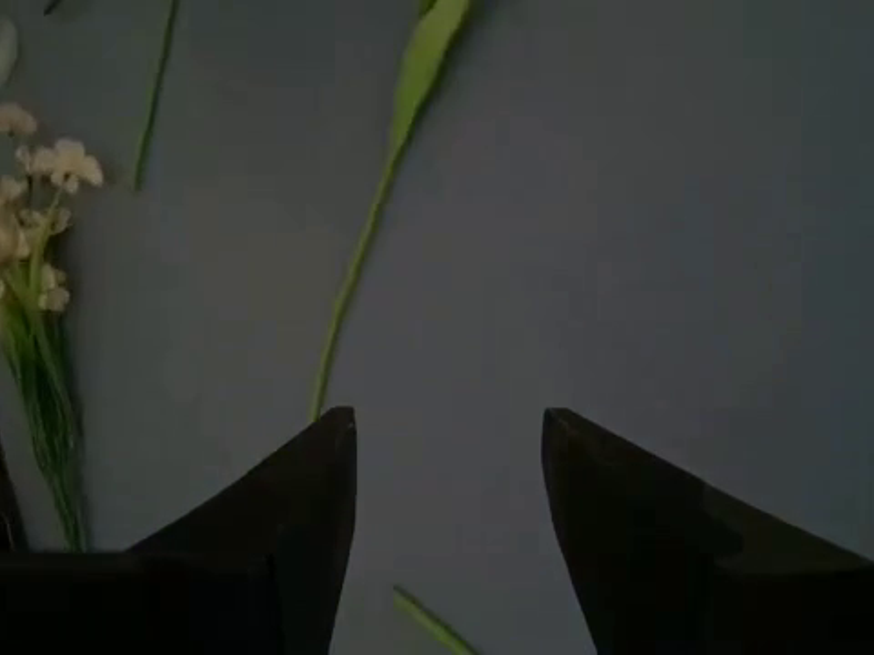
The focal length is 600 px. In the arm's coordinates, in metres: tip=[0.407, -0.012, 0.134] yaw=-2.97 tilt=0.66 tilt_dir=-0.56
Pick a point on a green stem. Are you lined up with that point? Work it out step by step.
Green stem: at (361, 255)
Where the gripper would land, going straight down: (601, 399)
Gap right in the picture ≈ -0.105 m
Gap up in the picture ≈ 0.063 m
Picture right, in the arm's axes = (cos(yaw), sin(yaw)) = (cos(-2.97), sin(-2.97)) = (-0.985, -0.171)
Picture up, in the arm's axes = (-sin(yaw), cos(yaw)) = (0.171, -0.985)
Move = gap right × picture right + gap up × picture up = -0.105 × (-0.985, -0.171) + 0.063 × (0.171, -0.985) = (0.114, -0.044) m
Goal = tip + move = (0.407, -0.012) + (0.114, -0.044) = (0.521, -0.056) m
Length of the move = √(0.114² + (-0.044)²) = 0.122 m
Lined up (within 0.02 m)? 0.122 ≥ 0.02, so no
